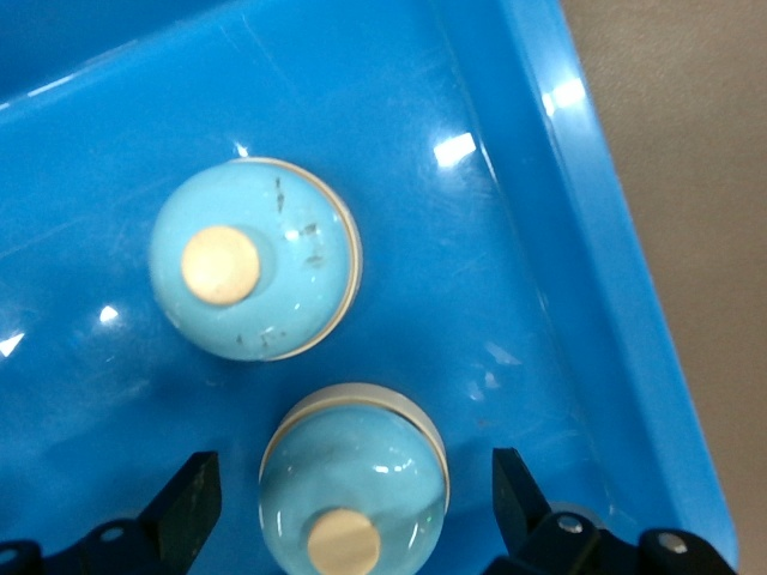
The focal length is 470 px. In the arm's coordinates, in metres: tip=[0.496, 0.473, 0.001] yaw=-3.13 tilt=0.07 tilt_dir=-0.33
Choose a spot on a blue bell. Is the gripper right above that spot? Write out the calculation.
Blue bell: pixel (354, 482)
Going straight down, the gripper lands at: (355, 458)
Offset right in the image: about 0.003 m
Offset up in the image: about 0.008 m, ignoring height (the point only appears below the landing spot because of the viewpoint)
Image right, in the arm's axes = (cos(yaw), sin(yaw)) = (cos(-3.13), sin(-3.13)) = (-1.000, -0.012)
Image up, in the arm's axes = (-sin(yaw), cos(yaw)) = (0.012, -1.000)
Move = offset right * image right + offset up * image up = 0.003 * (-1.000, -0.012) + 0.008 * (0.012, -1.000) = (-0.003, -0.008) m
Goal = tip + move = (0.496, 0.473) + (-0.003, -0.008) = (0.493, 0.465) m
Length of the move = sqrt((-0.003)^2 + (-0.008)^2) = 0.009 m
Lined up (within 0.02 m)? 0.009 < 0.02, so yes
